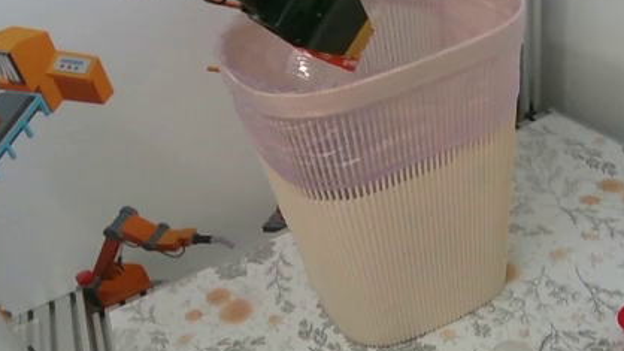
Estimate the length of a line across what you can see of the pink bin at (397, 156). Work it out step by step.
True span ≈ 21.5 cm
Edge pixels: (277, 197), (515, 109)
Apparent span = √((515 - 277)² + (197 - 109)²) = 254 px
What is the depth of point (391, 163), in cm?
45.1
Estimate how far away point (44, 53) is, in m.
0.66
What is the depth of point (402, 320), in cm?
58.0
